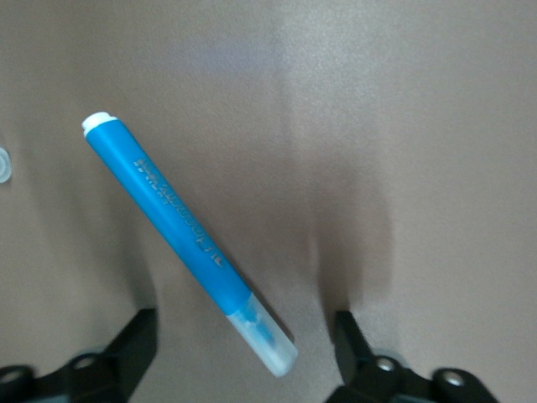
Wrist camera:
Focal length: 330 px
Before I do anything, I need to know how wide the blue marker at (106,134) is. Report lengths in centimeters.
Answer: 1.4
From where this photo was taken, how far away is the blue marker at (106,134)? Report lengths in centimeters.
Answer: 12.1
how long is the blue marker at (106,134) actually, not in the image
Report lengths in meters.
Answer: 0.132
